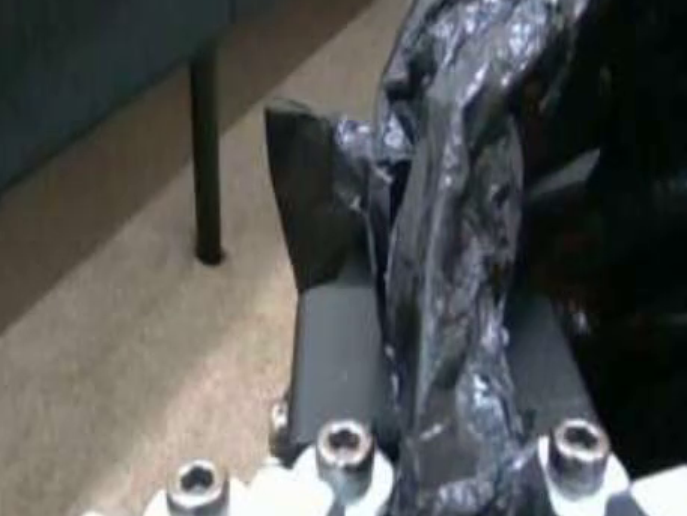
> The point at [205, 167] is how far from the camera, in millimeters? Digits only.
672
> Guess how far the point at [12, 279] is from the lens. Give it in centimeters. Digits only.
65.0
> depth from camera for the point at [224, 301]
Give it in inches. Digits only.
26.4
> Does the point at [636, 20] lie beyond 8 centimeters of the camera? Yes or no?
yes
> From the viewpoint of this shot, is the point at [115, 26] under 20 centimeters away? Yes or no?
no
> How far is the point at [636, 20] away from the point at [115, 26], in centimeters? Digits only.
38.0
